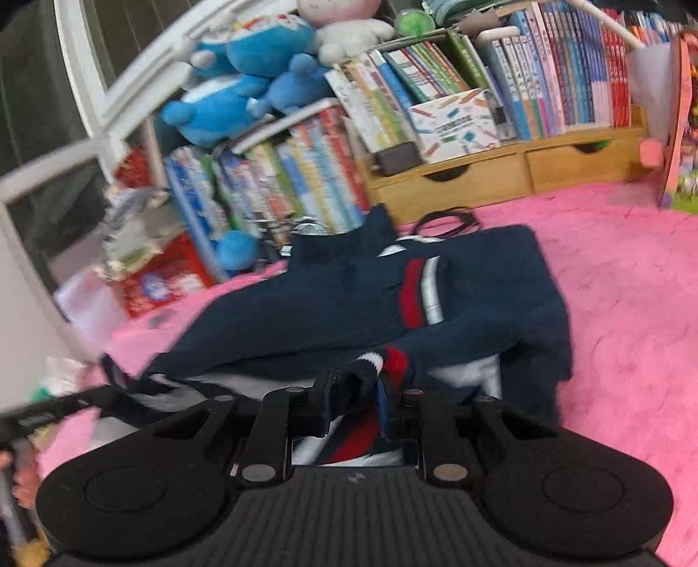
Measured point to point, point (541, 237) and the pale smooth wooden drawer box located at (501, 170) are 140 mm apart.
The range from the camera to the pale smooth wooden drawer box located at (501, 170) is 415 mm.
Ranking point (541, 237) and point (182, 119) by depth, the farther comes out as point (182, 119).
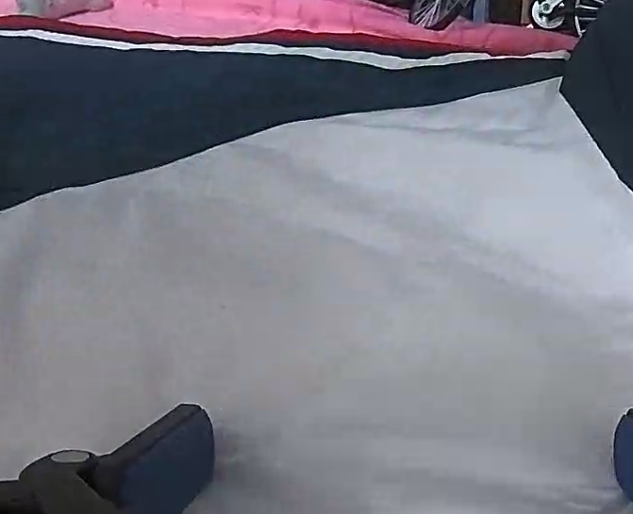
Measured point to point, the jacket located at (362, 270) and point (120, 146) are 113 mm apart.
The range from the camera to the jacket located at (362, 270) is 195 mm.
Ranking point (552, 431) and point (285, 97) by depth, the farther comes out as point (285, 97).
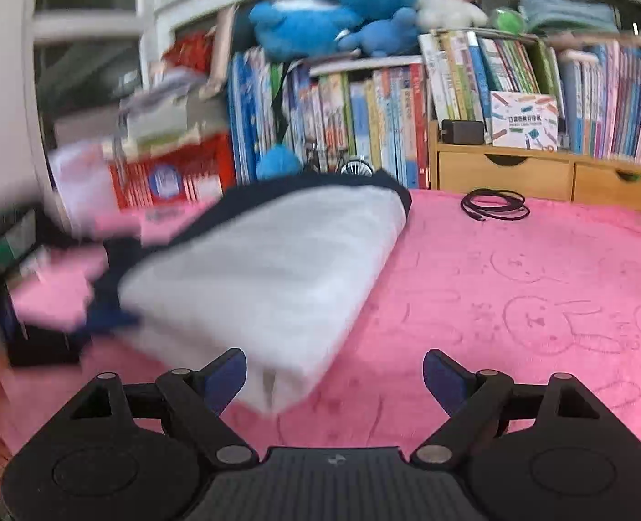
Measured point to point, the pink blanket located at (534, 289) and point (166, 121) are 629 mm apart.
The range from the camera to point (536, 493) is 38 mm.
Ranking the pink blanket located at (534, 289) and the bookshelf located at (420, 111) by depth, the farther comes out as the bookshelf.
